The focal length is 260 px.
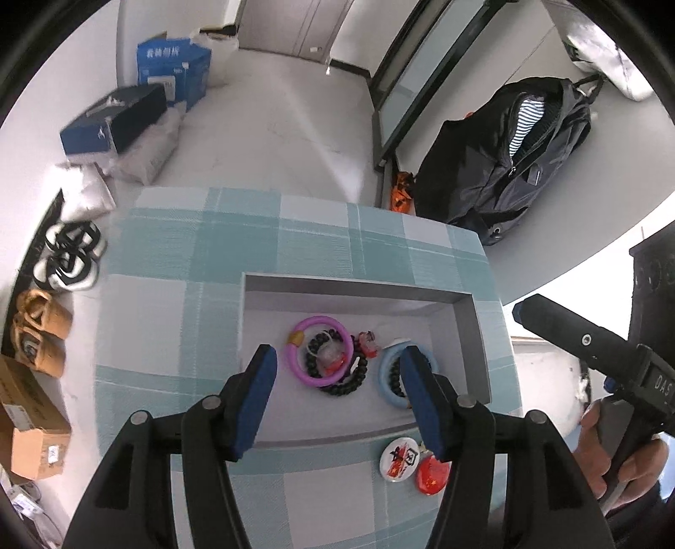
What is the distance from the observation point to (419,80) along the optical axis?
77.2cm

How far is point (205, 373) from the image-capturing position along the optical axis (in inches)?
6.30

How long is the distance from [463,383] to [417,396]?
0.443 ft

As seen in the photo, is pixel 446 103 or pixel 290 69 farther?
pixel 290 69

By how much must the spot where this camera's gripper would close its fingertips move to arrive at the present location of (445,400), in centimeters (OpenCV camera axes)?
(3.7, 0.3, -5.4)

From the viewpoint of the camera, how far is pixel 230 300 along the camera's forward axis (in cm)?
18.9

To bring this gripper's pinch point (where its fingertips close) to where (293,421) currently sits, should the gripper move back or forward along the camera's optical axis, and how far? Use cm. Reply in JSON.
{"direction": "forward", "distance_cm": 3.7}

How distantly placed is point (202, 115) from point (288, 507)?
1.282 meters

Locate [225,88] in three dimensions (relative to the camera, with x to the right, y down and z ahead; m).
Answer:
(-0.598, -1.072, 0.990)

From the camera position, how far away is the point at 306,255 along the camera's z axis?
0.229 meters

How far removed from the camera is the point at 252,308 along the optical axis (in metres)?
0.181

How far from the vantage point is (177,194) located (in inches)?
8.02

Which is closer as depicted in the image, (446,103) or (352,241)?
(352,241)

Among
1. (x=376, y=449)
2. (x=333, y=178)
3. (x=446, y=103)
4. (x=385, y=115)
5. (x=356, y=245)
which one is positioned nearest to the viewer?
(x=376, y=449)

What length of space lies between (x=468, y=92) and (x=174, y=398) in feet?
3.075

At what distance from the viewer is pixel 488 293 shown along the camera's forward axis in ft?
0.991

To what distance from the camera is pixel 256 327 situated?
7.29 inches

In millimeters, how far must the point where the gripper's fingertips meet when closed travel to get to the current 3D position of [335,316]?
81

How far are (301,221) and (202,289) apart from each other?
0.112 metres

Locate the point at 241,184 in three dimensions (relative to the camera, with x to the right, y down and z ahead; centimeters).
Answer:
(-31.6, -34.0, 76.4)

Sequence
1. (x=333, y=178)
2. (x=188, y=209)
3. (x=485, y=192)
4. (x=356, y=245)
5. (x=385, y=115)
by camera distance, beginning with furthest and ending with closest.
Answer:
(x=385, y=115), (x=333, y=178), (x=485, y=192), (x=356, y=245), (x=188, y=209)

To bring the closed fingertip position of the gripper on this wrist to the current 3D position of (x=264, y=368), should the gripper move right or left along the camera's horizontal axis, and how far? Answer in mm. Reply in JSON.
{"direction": "left", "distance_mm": 29}

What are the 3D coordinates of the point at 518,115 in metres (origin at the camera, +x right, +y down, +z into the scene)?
(0.253, -0.241, 0.235)

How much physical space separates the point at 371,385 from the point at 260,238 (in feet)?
0.511

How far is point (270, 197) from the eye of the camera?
240 mm

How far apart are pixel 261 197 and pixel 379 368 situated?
7.50 inches
